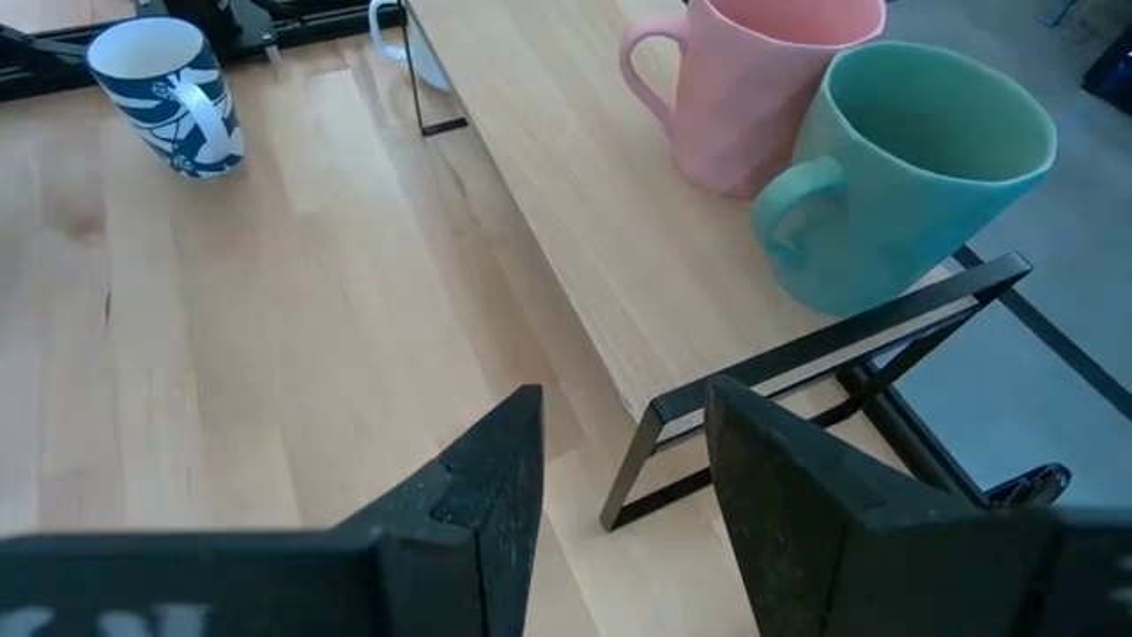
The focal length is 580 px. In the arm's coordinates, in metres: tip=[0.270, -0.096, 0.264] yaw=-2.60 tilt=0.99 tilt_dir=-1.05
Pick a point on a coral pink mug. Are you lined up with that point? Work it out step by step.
Coral pink mug: at (761, 89)
Going straight down, the gripper lands at: (567, 633)
Gap right in the image: about 0.078 m
Gap up in the image: about 0.183 m
Image right, in the arm's axes = (cos(yaw), sin(yaw)) = (cos(-2.60), sin(-2.60)) = (-0.857, -0.516)
Image up, in the arm's axes = (-sin(yaw), cos(yaw)) = (0.516, -0.857)
Move = gap right * image right + gap up * image up = 0.078 * (-0.857, -0.516) + 0.183 * (0.516, -0.857) = (0.028, -0.197) m
New position = tip + move = (0.270, -0.096) + (0.028, -0.197) = (0.298, -0.293) m
Distance to move = sqrt(0.028^2 + (-0.197)^2) = 0.199 m
Lined up (within 0.02 m)? 0.199 >= 0.02, so no
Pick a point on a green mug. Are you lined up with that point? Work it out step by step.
Green mug: at (902, 168)
Going straight down, the gripper lands at: (567, 633)
Gap right in the image: about 0.110 m
Gap up in the image: about 0.113 m
Image right, in the arm's axes = (cos(yaw), sin(yaw)) = (cos(-2.60), sin(-2.60)) = (-0.857, -0.516)
Image up, in the arm's axes = (-sin(yaw), cos(yaw)) = (0.516, -0.857)
Move = gap right * image right + gap up * image up = 0.110 * (-0.857, -0.516) + 0.113 * (0.516, -0.857) = (-0.036, -0.154) m
New position = tip + move = (0.270, -0.096) + (-0.036, -0.154) = (0.234, -0.250) m
Distance to move = sqrt((-0.036)^2 + (-0.154)^2) = 0.158 m
Lined up (within 0.02 m)? 0.158 >= 0.02, so no
